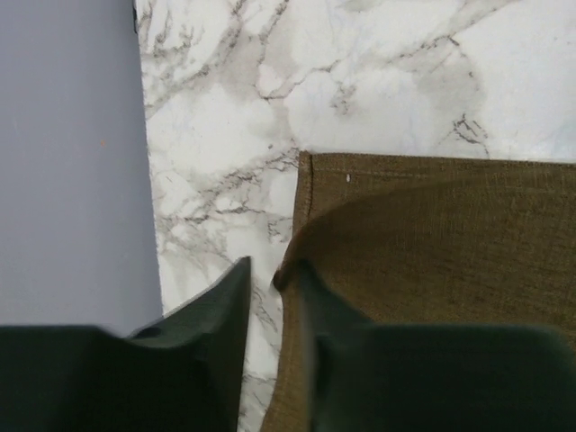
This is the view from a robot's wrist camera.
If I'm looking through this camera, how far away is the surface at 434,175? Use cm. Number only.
14.8
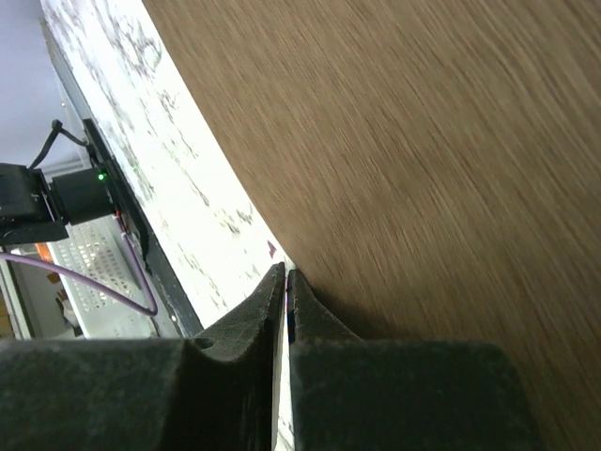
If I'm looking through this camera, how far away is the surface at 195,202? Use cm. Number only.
23.2
